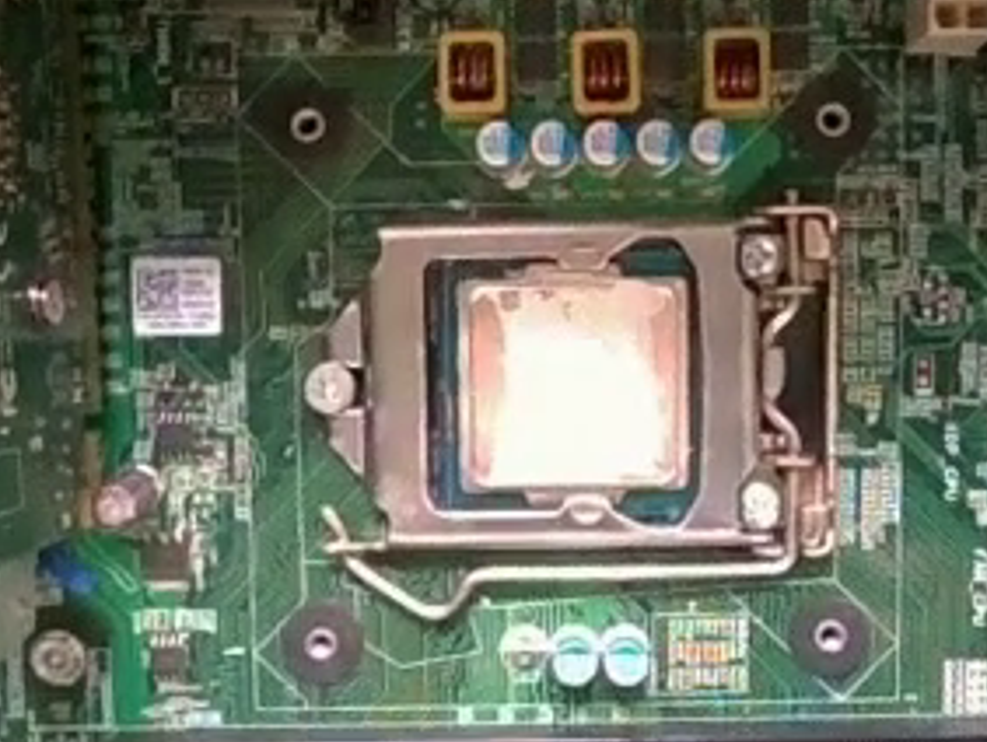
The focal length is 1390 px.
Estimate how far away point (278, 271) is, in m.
0.200
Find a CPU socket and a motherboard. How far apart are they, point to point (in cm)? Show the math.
CPU socket: at (540, 390), depth ≈ 19.7 cm
Motherboard: at (260, 187), depth ≈ 19.9 cm
Offset across the image ≈ 5.0 cm
Depth offset = 19.9 - 19.7 = 0.2 cm
Total distance = √(offset across the image² + depth offset²) = √(5.0² + 0.2²) = 5.0 cm
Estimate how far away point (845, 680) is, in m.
0.206
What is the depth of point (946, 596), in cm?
20.5
